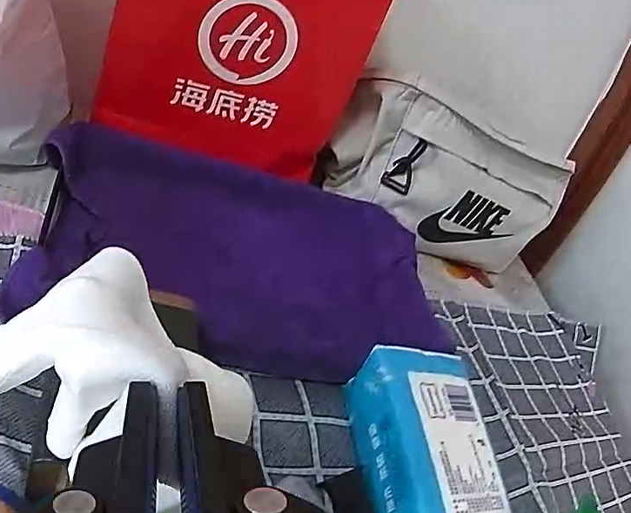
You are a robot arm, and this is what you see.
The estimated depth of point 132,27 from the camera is 0.394m.
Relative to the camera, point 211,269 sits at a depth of 0.422m.
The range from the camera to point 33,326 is 0.127m.
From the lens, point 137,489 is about 0.076m away.
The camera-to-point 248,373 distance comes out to 0.371m.
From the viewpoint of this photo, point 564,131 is 0.776m away.
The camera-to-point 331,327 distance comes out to 0.439m.
